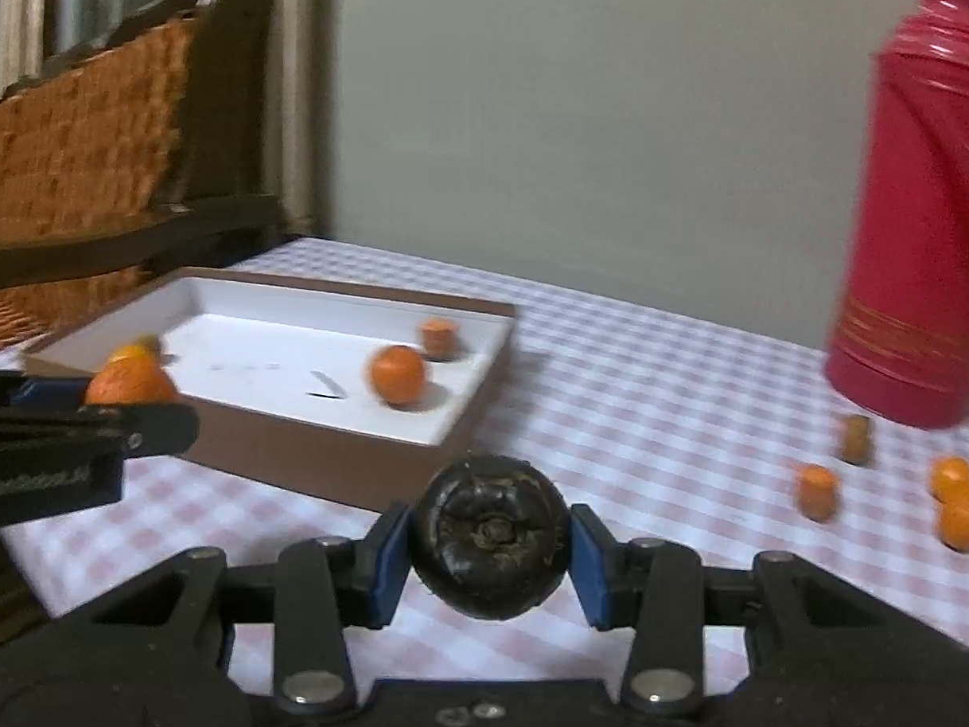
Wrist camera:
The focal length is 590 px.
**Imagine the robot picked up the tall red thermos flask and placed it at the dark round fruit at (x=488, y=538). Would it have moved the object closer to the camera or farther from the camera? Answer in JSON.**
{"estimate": "closer"}

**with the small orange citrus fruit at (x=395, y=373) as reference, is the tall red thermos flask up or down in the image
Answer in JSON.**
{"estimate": "up"}

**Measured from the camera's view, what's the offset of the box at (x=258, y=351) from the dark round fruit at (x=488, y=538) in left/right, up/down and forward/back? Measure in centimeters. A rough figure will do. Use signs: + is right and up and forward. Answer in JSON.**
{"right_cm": -19, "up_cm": 5, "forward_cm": 33}

